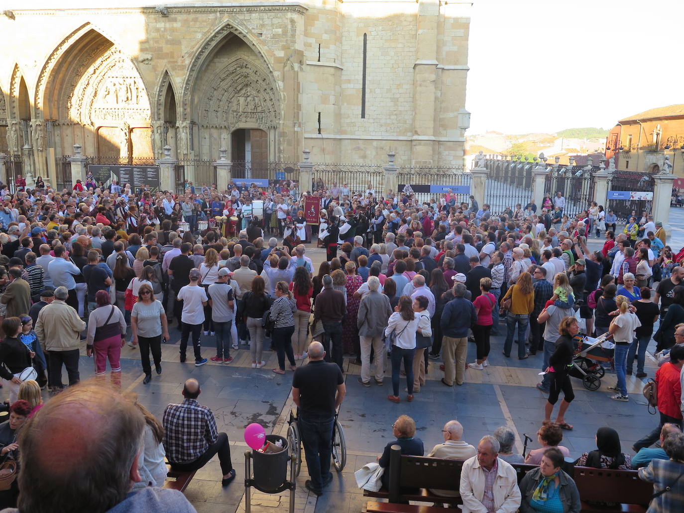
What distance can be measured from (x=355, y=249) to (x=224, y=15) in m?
18.2

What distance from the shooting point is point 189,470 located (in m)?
4.78

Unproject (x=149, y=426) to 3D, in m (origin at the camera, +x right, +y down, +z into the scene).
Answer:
(-1.27, 1.12, 3.57)

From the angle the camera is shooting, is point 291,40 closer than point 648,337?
No

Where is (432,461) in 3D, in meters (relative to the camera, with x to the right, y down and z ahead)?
(0.72, 1.61, 4.27)

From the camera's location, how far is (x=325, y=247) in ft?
51.8

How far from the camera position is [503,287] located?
1019cm

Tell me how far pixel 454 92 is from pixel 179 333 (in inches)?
790

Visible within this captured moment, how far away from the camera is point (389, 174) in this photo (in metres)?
22.0

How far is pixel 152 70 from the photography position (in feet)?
83.6

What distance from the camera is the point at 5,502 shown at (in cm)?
380

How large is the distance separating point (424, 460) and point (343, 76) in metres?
24.1

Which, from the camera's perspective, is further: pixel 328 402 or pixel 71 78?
pixel 71 78

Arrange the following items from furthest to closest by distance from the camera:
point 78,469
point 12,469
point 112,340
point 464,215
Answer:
point 464,215, point 112,340, point 12,469, point 78,469

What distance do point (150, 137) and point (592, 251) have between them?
72.0 feet

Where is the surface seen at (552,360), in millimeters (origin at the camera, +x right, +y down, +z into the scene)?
(2471, 1222, 6359)

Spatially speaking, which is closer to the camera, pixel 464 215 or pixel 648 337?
pixel 648 337

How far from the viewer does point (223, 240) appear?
1052 cm

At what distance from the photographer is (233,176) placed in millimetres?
28016

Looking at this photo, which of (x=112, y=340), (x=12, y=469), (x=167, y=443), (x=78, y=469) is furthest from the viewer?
(x=112, y=340)

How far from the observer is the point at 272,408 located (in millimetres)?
6883

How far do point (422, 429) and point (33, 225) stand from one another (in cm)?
891

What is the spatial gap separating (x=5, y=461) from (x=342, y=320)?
16.3 ft
